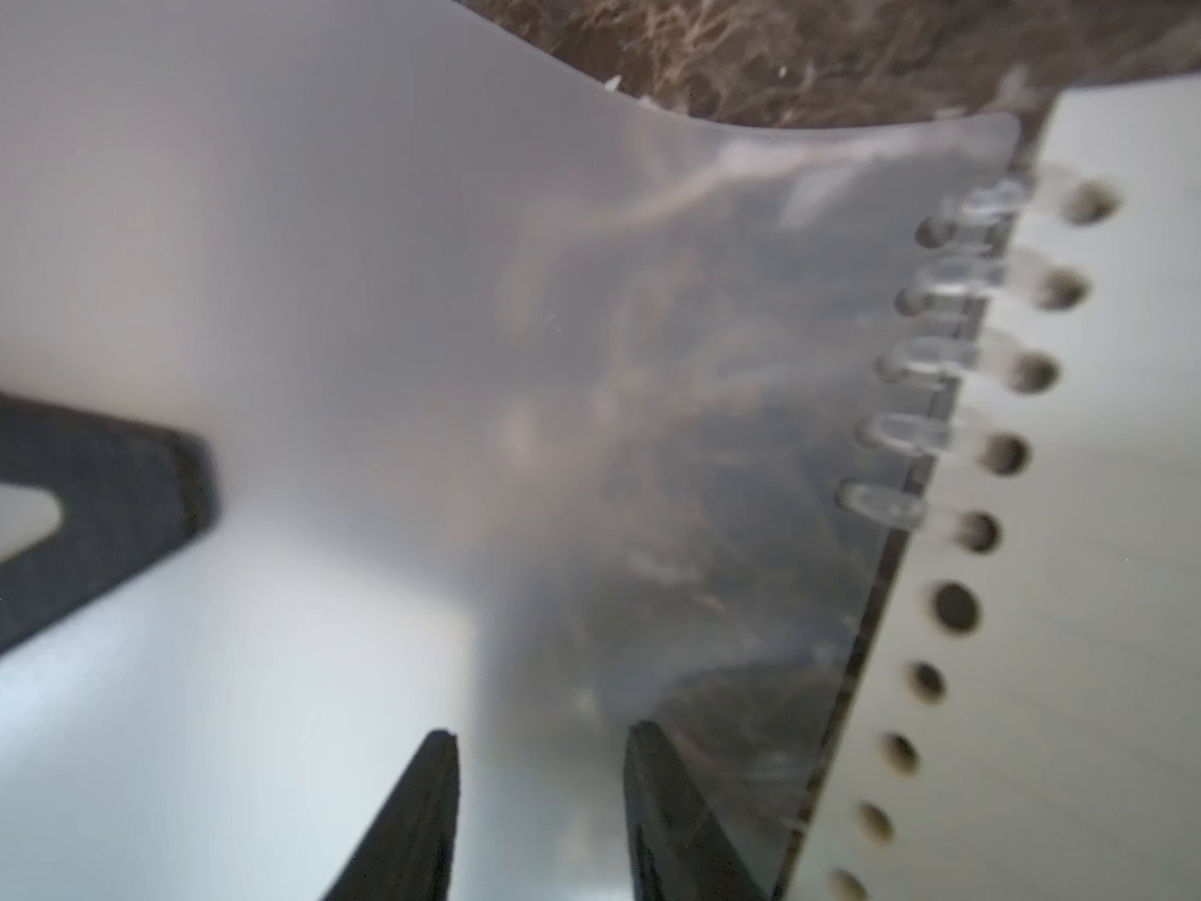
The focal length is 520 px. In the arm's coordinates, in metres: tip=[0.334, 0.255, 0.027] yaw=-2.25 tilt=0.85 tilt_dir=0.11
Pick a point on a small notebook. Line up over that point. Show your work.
Small notebook: at (1053, 776)
Where the gripper would land: (594, 723)
Error right in the picture ≈ 0.070 m
Error up in the picture ≈ 0.010 m (as if seen from straight overhead; perspective puts the point's pixel below the landing spot)
Picture right, in the arm's axes = (cos(yaw), sin(yaw)) = (cos(-2.25), sin(-2.25)) = (-0.628, -0.778)
Picture up, in the arm's axes = (-sin(yaw), cos(yaw)) = (0.778, -0.628)
Move = error right · picture right + error up · picture up = 0.070 · (-0.628, -0.778) + 0.010 · (0.778, -0.628) = (-0.036, -0.061) m
Goal = tip + move = (0.334, 0.255) + (-0.036, -0.061) = (0.298, 0.194) m
Length of the move = √((-0.036)² + (-0.061)²) = 0.071 m
Lined up to begin with (within 0.02 m)? 0.071 ≥ 0.02, so no
